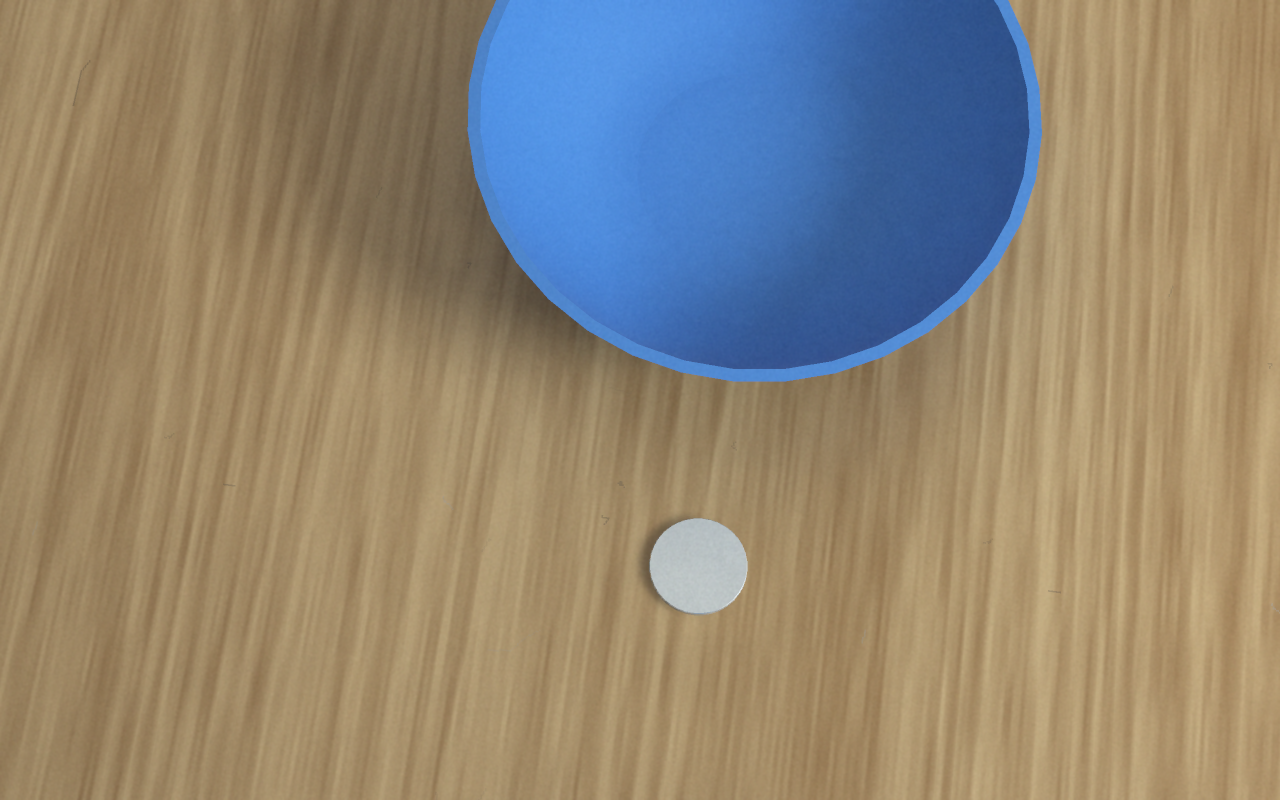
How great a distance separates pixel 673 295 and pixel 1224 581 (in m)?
0.152

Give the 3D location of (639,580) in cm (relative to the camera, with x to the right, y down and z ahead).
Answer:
(0.0, 4.4, 53.7)

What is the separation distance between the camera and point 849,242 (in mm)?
559

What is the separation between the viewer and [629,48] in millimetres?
569

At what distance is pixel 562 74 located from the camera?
0.559 meters

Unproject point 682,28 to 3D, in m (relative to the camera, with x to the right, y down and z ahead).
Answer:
(0.011, -0.096, 0.573)

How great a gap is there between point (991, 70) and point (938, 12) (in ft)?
0.073

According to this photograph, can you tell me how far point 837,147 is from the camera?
0.568m

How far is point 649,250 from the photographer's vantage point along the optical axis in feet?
1.832

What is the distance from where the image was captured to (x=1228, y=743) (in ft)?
1.726

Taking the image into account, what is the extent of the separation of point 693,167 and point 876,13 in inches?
2.40

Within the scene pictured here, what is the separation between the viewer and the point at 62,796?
0.520 metres

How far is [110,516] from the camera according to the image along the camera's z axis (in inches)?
21.29

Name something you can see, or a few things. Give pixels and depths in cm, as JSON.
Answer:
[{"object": "coin", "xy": [698, 566], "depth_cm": 53.6}]

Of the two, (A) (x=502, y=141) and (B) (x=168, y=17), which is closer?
(A) (x=502, y=141)

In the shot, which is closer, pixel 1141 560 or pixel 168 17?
pixel 1141 560
